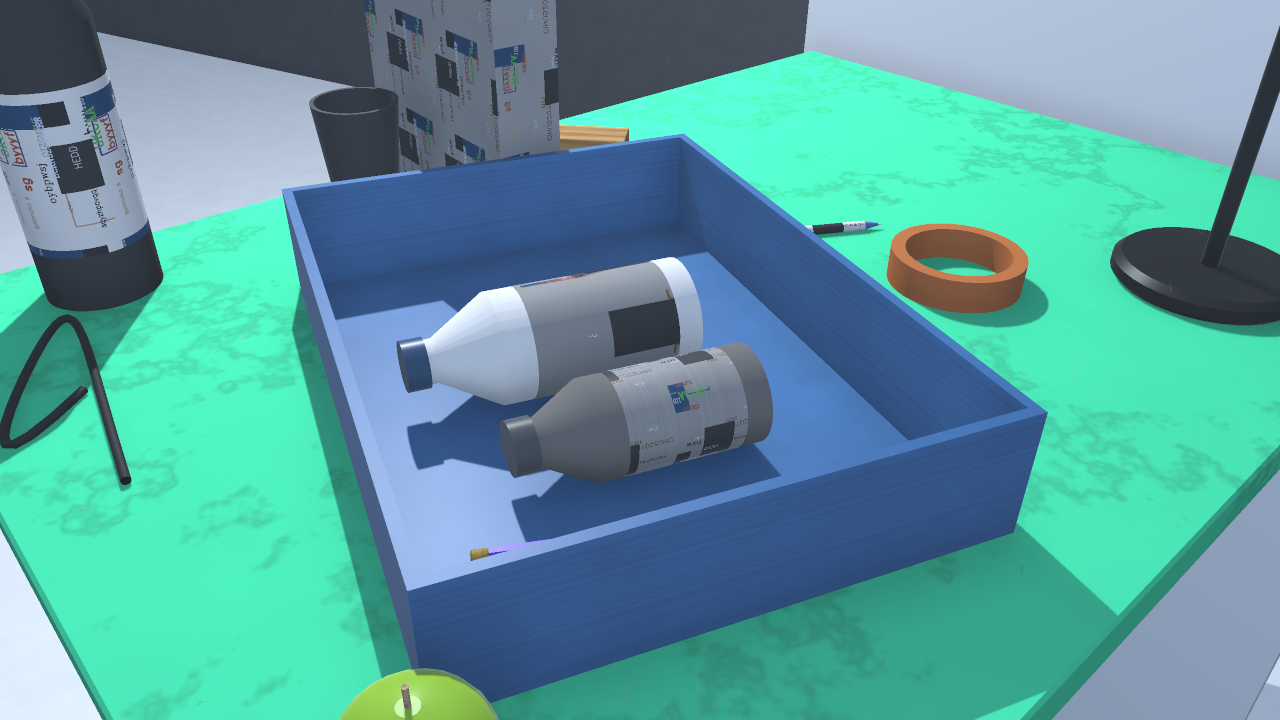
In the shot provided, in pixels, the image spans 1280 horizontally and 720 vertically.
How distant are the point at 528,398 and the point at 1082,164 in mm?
632

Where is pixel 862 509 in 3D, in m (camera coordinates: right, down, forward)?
(0.100, 0.067, 0.450)

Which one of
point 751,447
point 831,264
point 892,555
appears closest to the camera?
point 892,555

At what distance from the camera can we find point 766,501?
1.381 feet

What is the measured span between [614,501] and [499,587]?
0.14m

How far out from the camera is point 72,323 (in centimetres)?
66.1

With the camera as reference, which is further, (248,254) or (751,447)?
(248,254)

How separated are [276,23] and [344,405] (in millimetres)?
3820

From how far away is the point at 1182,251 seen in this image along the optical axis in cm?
74.3

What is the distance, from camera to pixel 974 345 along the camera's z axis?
0.66 m

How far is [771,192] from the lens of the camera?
0.87 meters

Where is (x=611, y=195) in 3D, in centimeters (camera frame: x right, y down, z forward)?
(-2.2, -12.7, 77.2)

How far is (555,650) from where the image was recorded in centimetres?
41.6

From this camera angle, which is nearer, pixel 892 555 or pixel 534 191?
pixel 892 555

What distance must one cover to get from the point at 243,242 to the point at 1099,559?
0.63 meters

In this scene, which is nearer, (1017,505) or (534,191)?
(1017,505)

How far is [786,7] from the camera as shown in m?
2.85

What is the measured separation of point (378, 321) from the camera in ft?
2.20

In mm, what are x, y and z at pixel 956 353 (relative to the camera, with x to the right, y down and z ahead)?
(162, -3, 512)

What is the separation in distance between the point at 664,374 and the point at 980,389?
0.16 meters

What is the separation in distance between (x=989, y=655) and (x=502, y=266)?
441 mm

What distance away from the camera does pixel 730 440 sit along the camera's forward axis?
53.1 centimetres

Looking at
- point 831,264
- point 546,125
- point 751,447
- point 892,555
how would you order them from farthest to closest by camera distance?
point 546,125 → point 831,264 → point 751,447 → point 892,555
